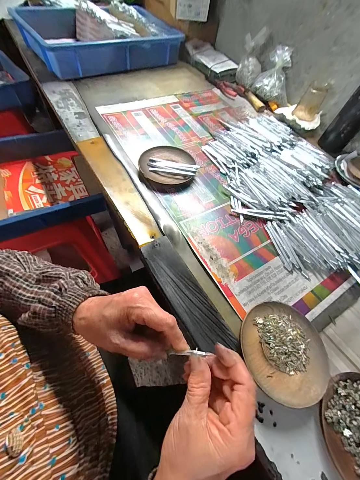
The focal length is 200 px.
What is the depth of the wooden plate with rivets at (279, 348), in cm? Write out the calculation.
Edges: (285, 303), (285, 406)
Actual size: about 13.3 cm
Size in pixels = 406 - 303 = 103 px
Depth = focal length * actual size / size in pixels = 200 * 13.3 / 103 = 25.8 cm
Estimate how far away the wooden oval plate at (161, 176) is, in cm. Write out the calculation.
Edges: (138, 164), (196, 164)
Actual size: about 12.2 cm
Size in pixels = 196 - 138 = 58 px
Depth = focal length * actual size / size in pixels = 200 * 12.2 / 58 = 42.1 cm
